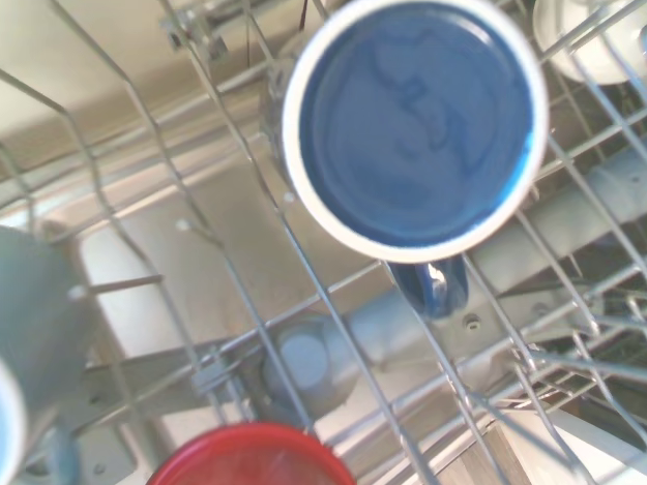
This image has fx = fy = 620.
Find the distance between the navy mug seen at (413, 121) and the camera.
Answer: 0.200 metres
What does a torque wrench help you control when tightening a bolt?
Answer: How tightly it is turned
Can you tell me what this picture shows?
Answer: It looks down into a dishwasher's wire rack holding an upside-down blue mug, a red round item and some other dishes.
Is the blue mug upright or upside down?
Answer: Upside down
